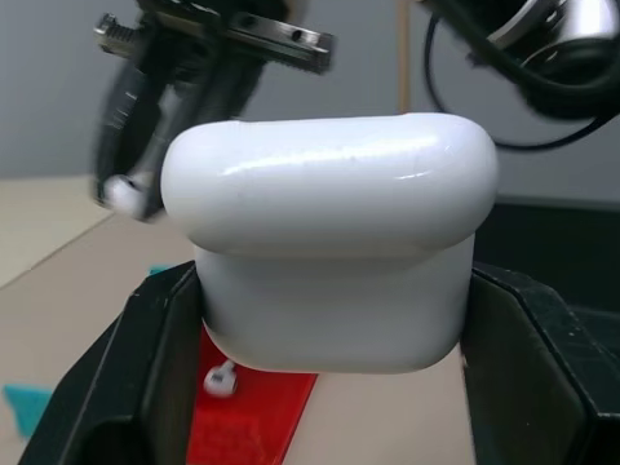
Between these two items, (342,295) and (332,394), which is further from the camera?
(332,394)

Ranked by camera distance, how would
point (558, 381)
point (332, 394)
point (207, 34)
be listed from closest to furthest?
1. point (558, 381)
2. point (207, 34)
3. point (332, 394)

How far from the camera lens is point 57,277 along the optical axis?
42.8 cm

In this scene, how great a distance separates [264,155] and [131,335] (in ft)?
0.106

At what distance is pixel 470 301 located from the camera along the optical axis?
0.308 ft

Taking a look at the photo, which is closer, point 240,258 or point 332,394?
point 240,258

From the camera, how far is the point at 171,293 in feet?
0.271

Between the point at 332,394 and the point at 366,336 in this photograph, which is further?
the point at 332,394

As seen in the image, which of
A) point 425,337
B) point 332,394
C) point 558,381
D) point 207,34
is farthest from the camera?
point 332,394

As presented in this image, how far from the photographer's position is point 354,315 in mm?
89

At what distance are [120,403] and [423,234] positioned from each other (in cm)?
4.6

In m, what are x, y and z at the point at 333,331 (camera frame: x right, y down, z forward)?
(0.004, 0.018, 0.090)

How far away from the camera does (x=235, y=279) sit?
87 mm

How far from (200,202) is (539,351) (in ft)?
0.168

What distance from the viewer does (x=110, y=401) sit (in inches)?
2.35

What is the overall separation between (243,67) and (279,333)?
0.121 meters

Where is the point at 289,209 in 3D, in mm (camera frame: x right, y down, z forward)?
(-3, -3, 73)

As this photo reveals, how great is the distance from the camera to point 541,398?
0.067 metres

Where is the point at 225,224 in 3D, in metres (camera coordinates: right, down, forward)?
(-0.012, -0.001, 0.074)

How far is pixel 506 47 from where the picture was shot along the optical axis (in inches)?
10.69

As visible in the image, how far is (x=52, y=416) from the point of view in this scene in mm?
59

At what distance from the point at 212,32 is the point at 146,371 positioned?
140 mm

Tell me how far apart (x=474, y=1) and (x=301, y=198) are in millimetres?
231
